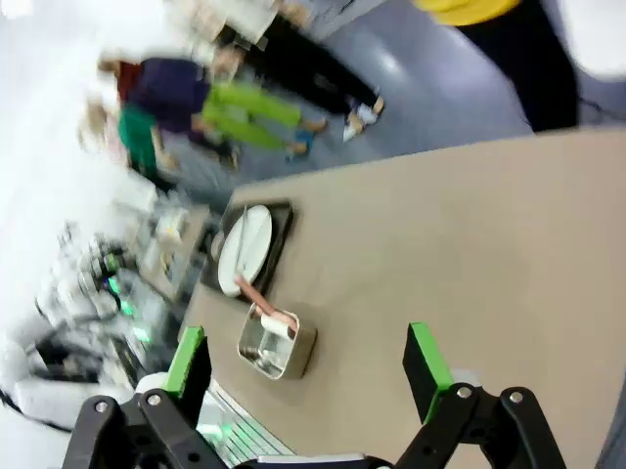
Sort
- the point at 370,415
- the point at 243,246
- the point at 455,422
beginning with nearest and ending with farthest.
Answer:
the point at 455,422 → the point at 370,415 → the point at 243,246

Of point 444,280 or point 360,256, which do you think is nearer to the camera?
point 444,280

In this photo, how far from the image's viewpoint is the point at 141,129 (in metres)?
2.08

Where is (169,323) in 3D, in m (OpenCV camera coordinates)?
(-0.868, 0.497, 1.967)

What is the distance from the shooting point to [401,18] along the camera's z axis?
249.3 centimetres

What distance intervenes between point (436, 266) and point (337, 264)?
0.726 feet

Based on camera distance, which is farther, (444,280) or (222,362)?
(222,362)

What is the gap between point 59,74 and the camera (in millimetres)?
3139

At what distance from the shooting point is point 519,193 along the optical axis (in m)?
0.45

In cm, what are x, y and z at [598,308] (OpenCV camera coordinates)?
(32.8, 7.8, 31.2)

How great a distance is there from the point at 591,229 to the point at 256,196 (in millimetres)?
917

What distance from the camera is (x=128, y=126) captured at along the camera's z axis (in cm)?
201.1

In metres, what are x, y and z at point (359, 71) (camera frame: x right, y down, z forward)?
(0.366, -1.384, 2.664)

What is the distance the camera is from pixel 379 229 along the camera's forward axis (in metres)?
0.64

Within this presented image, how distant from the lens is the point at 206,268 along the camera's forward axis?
115.2 centimetres

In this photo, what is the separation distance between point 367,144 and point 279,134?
1185mm

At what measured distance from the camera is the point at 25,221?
3.05 metres

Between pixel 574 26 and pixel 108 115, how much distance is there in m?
2.70

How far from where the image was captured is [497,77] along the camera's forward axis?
5.163 feet

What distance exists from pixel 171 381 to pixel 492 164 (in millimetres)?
539

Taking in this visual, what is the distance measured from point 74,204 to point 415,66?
12.367 feet

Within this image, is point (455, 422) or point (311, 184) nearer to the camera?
point (455, 422)

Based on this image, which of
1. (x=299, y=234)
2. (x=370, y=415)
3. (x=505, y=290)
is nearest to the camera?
(x=505, y=290)
